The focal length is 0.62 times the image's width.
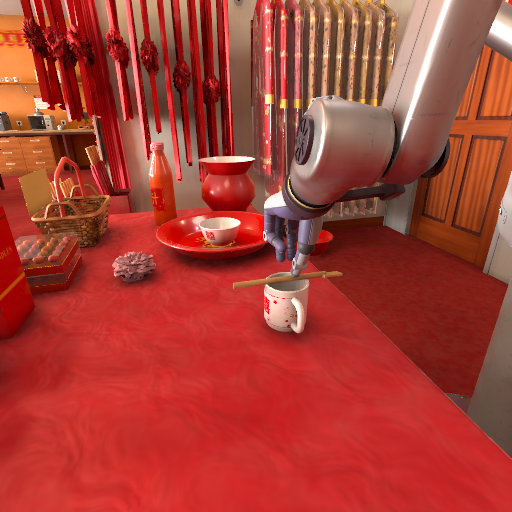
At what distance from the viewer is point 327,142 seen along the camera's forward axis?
270 mm

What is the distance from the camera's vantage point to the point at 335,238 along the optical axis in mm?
2770

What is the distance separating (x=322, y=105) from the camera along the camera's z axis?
27.6cm

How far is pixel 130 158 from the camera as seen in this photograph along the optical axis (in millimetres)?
2337

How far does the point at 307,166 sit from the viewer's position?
300 millimetres

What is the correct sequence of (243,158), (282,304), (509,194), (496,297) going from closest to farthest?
(282,304), (509,194), (243,158), (496,297)

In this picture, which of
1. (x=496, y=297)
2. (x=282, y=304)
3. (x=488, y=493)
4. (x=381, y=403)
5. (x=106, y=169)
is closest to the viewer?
(x=488, y=493)

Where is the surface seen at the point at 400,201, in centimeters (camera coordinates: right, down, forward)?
(126.4, -47.7, 284.5)

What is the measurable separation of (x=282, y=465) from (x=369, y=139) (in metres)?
0.33

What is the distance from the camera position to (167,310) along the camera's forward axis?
0.61 meters

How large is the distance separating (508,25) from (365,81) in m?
1.42

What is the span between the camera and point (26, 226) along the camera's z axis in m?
3.21

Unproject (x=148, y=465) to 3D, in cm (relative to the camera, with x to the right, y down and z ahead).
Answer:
(-11.1, 21.7, 33.7)

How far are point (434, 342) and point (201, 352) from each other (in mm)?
1351

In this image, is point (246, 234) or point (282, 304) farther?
point (246, 234)

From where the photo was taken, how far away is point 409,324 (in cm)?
161.1

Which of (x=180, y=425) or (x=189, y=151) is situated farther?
(x=189, y=151)

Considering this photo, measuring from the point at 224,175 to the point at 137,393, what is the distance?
803 millimetres

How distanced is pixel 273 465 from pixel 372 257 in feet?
7.29

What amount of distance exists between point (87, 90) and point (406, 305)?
6.892 ft

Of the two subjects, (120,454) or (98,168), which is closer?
(120,454)

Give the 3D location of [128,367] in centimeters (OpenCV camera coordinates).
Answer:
(-18.4, 16.1, 47.1)

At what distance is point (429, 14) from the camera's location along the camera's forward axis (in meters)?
0.25
